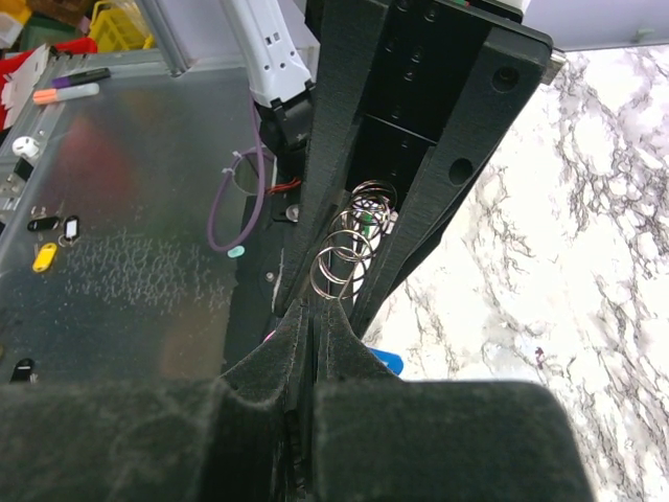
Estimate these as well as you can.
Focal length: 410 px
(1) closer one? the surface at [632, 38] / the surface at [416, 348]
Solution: The surface at [416, 348]
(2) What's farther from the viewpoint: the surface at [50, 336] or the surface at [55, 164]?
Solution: The surface at [55, 164]
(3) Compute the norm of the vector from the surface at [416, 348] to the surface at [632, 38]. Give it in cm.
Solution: 70.8 cm
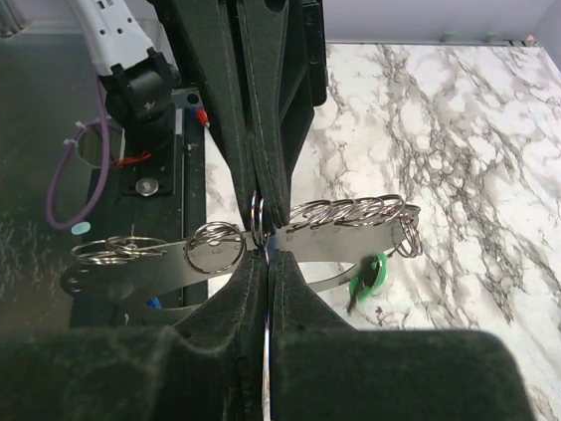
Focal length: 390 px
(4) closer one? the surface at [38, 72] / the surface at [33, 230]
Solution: The surface at [33, 230]
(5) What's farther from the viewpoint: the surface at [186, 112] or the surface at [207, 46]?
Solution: The surface at [186, 112]
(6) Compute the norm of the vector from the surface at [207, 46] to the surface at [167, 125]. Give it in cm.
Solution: 43.6 cm
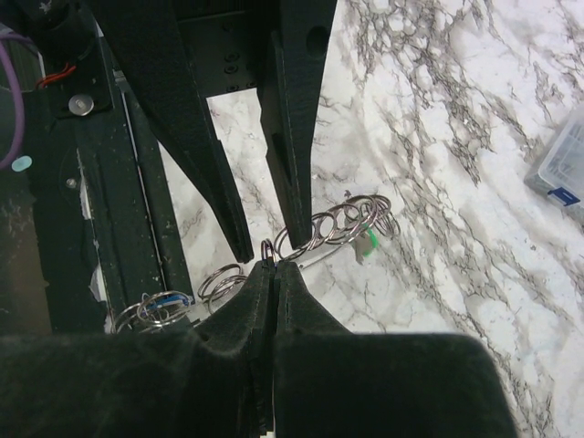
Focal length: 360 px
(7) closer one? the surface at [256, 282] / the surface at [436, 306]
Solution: The surface at [256, 282]
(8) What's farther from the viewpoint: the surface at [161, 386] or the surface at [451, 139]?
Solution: The surface at [451, 139]
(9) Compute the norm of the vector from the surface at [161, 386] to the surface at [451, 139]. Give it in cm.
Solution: 50.9 cm
